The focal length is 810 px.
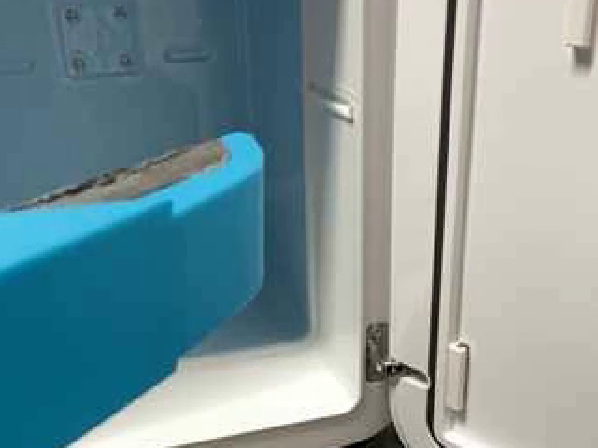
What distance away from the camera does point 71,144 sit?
1.799ft

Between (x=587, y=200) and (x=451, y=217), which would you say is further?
(x=451, y=217)

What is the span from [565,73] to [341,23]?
118 millimetres

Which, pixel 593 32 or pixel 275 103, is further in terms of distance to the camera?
pixel 275 103

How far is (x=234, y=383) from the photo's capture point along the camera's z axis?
46.3 centimetres

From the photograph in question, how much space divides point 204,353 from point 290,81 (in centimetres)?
17.1

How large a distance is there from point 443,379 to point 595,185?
0.407ft

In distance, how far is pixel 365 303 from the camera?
415mm

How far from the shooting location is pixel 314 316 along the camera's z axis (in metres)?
0.492

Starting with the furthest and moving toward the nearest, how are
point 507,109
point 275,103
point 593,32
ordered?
1. point 275,103
2. point 507,109
3. point 593,32

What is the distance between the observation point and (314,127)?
0.442m

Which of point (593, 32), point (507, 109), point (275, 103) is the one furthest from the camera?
point (275, 103)

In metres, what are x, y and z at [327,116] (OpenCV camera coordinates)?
(0.015, -0.055, 0.421)

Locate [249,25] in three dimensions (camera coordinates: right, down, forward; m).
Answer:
(-0.032, -0.130, 0.538)

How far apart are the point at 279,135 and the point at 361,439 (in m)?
0.190

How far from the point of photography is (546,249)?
0.335 metres

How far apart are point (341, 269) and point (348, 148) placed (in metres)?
0.072

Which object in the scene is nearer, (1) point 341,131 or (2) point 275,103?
(1) point 341,131

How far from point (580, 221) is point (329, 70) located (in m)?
0.150

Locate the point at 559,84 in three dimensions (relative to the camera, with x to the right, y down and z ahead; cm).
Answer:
(9.9, -5.3, 31.5)

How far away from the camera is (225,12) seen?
542 millimetres

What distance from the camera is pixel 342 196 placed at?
0.420m

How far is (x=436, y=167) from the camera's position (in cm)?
36.4
